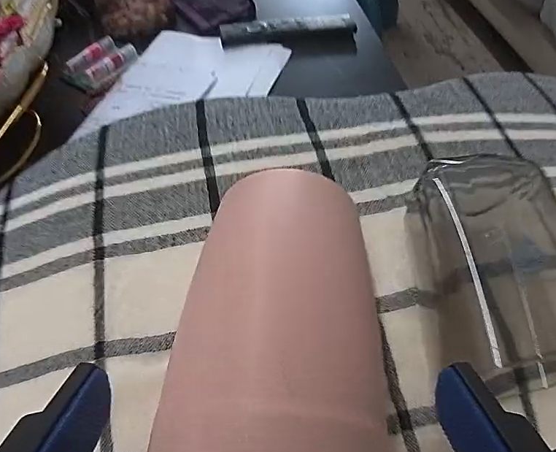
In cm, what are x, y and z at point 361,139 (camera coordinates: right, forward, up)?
(4.8, 25.2, 5.0)

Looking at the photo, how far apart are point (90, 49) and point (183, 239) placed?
0.36 metres

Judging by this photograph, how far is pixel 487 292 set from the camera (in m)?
0.14

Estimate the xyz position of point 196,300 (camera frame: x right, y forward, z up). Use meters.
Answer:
(-0.025, 0.134, -0.023)

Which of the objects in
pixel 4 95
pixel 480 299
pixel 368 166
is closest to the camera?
pixel 480 299

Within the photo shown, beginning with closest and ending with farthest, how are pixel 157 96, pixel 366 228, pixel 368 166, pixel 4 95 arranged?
pixel 366 228 → pixel 368 166 → pixel 4 95 → pixel 157 96

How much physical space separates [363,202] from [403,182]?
2.8cm

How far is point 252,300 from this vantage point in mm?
124

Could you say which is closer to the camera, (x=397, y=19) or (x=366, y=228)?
(x=366, y=228)

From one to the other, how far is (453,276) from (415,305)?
44 millimetres

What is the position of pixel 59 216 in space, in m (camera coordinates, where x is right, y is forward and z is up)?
(-0.119, 0.225, 0.006)

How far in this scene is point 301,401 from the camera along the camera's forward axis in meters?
0.10

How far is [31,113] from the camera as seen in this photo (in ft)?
1.36

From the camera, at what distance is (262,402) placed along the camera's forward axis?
10.2cm

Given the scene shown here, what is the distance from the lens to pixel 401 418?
0.16 m

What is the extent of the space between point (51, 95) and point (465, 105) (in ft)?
1.36

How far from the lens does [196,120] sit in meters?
0.27

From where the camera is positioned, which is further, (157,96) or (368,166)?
(157,96)

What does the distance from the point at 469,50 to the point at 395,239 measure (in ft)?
4.05

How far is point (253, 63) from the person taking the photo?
0.45m

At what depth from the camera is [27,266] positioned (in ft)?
0.68

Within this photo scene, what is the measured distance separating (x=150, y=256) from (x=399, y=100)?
0.18 m
